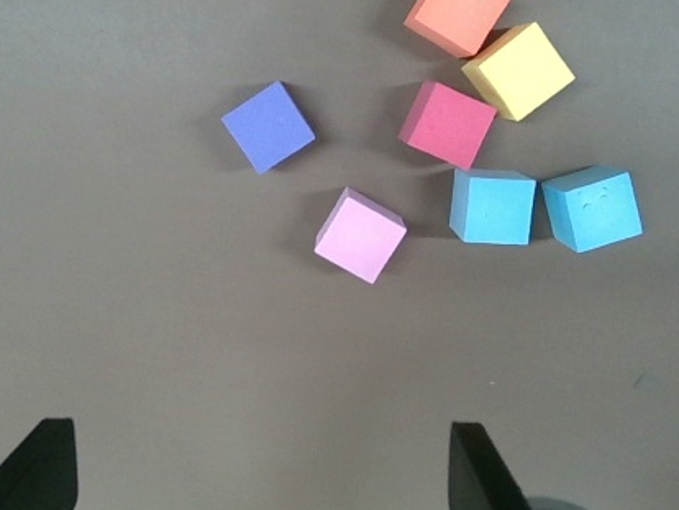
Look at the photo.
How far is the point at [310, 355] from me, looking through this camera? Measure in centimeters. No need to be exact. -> It's roughly 67 centimeters from the lens.
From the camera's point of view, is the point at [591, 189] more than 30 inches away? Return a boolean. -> false
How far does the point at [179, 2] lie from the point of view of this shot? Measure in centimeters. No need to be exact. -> 57 centimeters.
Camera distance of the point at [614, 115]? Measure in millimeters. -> About 624 millimeters from the camera.
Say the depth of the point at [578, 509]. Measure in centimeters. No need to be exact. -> I'd say 74 centimeters.
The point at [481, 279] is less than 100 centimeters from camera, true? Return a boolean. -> true
